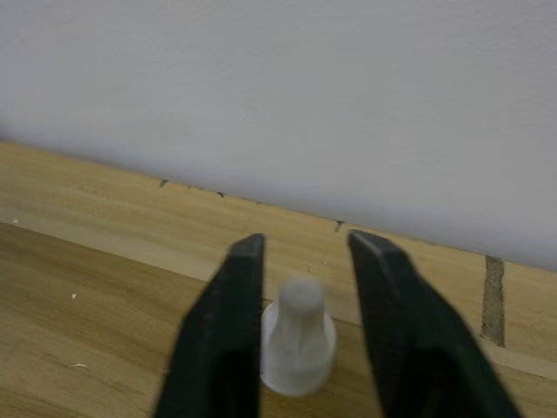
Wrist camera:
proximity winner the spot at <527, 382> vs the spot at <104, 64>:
the spot at <527, 382>
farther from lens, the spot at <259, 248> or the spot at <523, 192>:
the spot at <523, 192>
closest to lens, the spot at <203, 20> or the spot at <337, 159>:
the spot at <203, 20>
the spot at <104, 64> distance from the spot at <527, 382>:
250 millimetres
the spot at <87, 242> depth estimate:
159 millimetres
